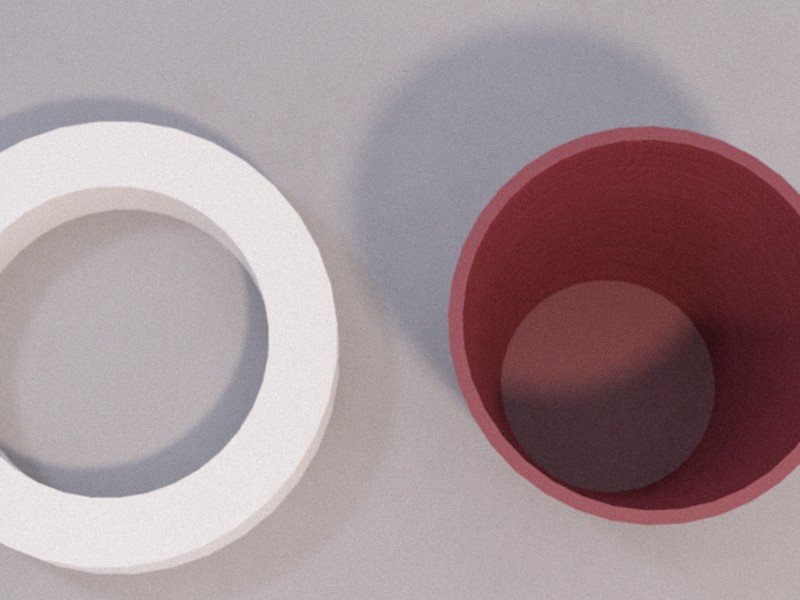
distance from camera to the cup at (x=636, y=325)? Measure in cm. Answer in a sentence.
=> From the look of it, the cup at (x=636, y=325) is 52.3 cm from the camera.
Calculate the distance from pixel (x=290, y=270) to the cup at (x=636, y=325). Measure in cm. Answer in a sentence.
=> Taking depth into account, pixel (x=290, y=270) and the cup at (x=636, y=325) are 8.8 cm apart.
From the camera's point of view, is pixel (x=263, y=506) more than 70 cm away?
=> no
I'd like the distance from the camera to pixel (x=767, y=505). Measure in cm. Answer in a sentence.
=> The z-distance from the camera to pixel (x=767, y=505) is 51.9 cm.
